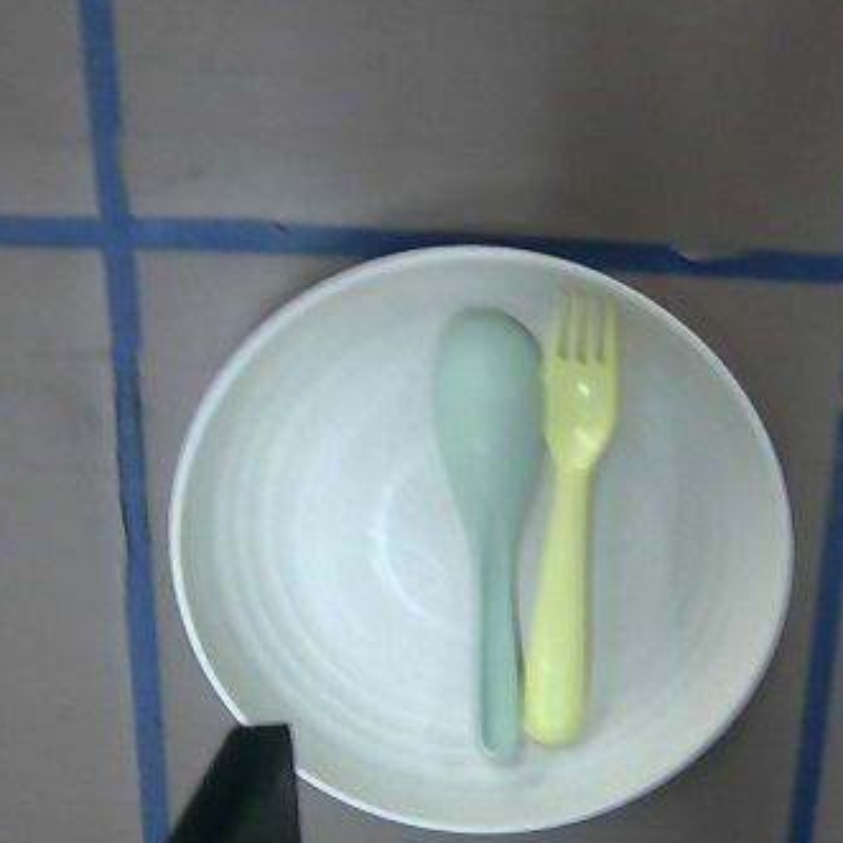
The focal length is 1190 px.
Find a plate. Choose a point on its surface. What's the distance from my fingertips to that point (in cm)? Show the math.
Where the fingertips would meet: pixel (651, 743), depth ≈ 15.9 cm
Plate: pixel (322, 571), depth ≈ 40.4 cm
Ahead = object depth − fingertip depth = 40.4 − 15.9 = 24.5 cm
Right of the fingertips ≈ -9.4 cm
Down from the fingertips ≈ 0.1 cm
Total distance = √(ahead² + right² + down²) = √(24.5² + (-9.4)² + 0.1²) = 26.2 cm
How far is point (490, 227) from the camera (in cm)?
37.5
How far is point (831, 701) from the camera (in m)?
0.43
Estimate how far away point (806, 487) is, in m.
0.41
